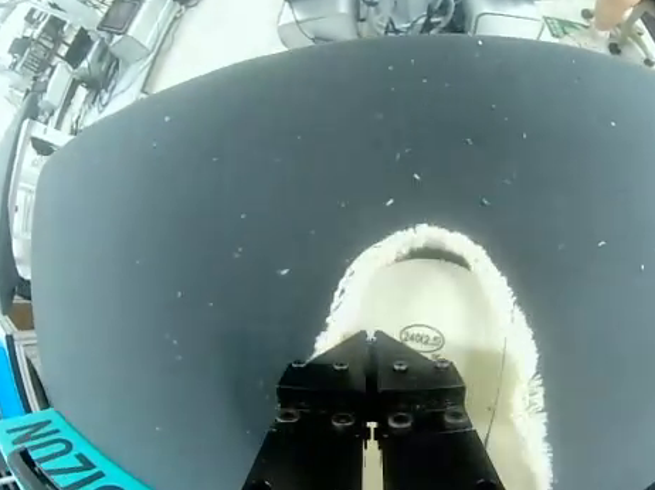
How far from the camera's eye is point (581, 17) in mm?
678

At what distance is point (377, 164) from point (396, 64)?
65 mm

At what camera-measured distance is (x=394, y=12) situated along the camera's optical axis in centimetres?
69.2

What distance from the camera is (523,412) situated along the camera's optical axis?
0.069 meters

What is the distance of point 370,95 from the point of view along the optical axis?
151 millimetres

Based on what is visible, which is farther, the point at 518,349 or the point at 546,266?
the point at 546,266

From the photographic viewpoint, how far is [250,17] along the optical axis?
1.111m

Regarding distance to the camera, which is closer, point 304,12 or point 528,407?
point 528,407

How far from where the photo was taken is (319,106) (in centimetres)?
15.9

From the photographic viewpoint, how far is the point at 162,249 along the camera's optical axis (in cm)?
18.6

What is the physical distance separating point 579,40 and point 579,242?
1375 millimetres

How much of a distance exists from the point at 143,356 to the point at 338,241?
179 mm

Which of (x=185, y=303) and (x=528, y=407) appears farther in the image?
(x=185, y=303)

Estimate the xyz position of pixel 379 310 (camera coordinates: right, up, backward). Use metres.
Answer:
(0.018, -0.024, -0.104)

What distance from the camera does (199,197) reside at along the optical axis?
0.179 m

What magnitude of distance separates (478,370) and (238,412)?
0.476ft

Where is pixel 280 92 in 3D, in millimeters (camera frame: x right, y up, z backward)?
(-32, 93, -168)

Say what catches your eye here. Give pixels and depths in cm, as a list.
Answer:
- insole (420, 298): 10.1 cm
